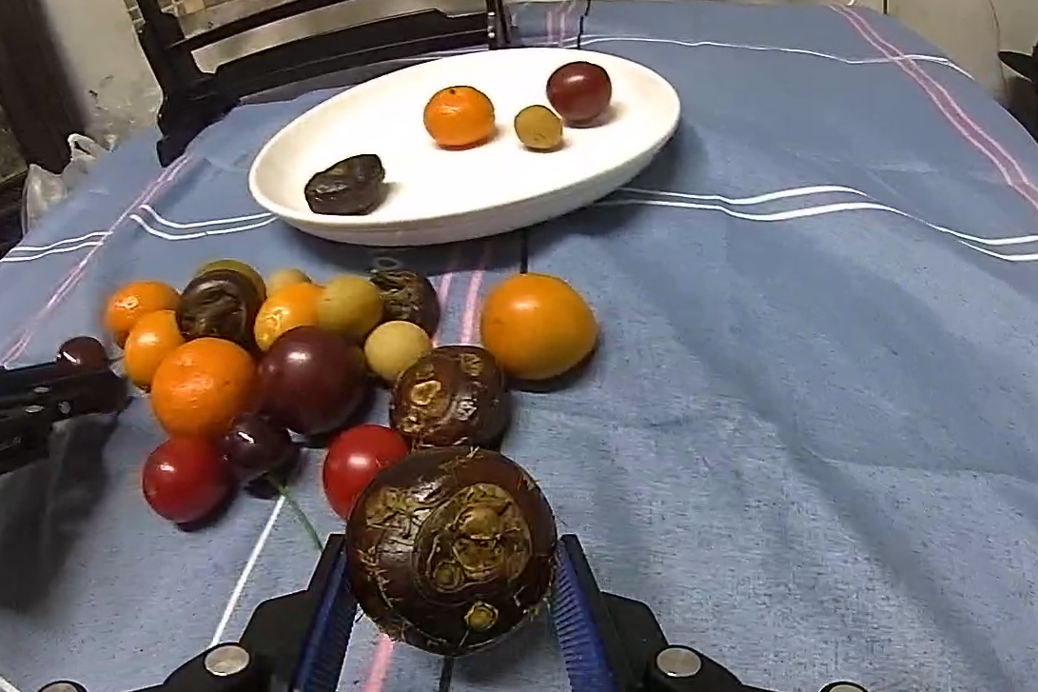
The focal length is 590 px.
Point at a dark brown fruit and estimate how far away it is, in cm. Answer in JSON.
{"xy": [454, 534], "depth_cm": 10.4}
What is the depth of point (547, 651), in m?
0.143
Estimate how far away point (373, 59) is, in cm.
46.9
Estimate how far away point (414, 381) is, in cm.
19.5
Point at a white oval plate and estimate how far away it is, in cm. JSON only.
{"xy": [385, 104], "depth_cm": 39.3}
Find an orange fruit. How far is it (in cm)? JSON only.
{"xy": [460, 112], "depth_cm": 31.9}
